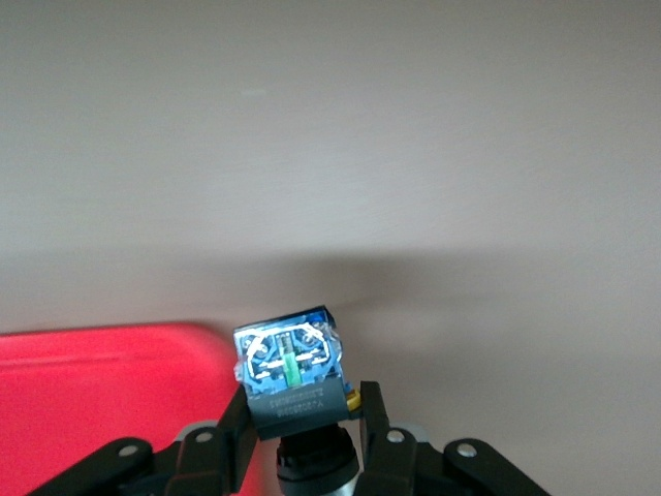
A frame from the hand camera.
(1) How far from the camera would you say the spot at pixel column 126, row 89 is?
Solution: 22.0 cm.
(2) Say the depth of the spot at pixel column 394, row 313.
Solution: 21.8 cm.
(3) What's the range from the camera to the spot at pixel column 510, row 374?
Solution: 21.6 cm.
